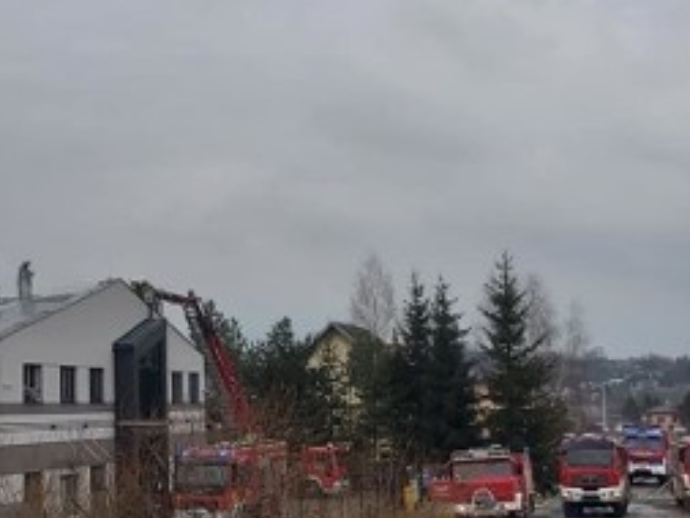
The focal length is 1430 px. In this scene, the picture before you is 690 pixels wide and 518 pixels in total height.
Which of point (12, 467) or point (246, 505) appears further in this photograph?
point (12, 467)

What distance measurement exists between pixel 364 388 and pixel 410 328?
5854 millimetres

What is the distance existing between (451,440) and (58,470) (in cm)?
4640

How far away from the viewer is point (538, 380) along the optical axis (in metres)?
62.7

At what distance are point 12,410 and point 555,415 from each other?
1266 inches

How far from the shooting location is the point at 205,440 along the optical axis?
88.2 ft

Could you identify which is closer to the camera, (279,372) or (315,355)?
(279,372)

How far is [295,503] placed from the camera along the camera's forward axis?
50.9 ft

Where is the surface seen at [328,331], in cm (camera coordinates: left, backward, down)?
(90, -7734, 391)

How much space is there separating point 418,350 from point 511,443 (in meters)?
5.54

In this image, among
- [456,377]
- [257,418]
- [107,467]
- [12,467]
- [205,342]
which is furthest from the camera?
[456,377]

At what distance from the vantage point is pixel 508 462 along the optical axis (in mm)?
40656

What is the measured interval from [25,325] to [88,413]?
5138mm

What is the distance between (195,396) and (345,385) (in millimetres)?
14647

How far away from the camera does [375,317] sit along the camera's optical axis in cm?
7651

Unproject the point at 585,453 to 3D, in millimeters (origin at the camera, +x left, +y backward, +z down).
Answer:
(-7460, -45359, 6107)

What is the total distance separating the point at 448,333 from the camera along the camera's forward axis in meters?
61.2

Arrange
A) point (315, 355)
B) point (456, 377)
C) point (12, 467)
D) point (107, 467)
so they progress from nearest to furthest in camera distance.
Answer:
point (107, 467)
point (12, 467)
point (456, 377)
point (315, 355)

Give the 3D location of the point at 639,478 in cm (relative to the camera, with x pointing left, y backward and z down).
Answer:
(-1283, -6370, 963)

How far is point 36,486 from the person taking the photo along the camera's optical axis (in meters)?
13.6

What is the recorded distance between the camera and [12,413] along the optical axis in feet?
123

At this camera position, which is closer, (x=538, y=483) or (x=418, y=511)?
(x=418, y=511)

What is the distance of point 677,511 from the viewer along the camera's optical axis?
4860cm
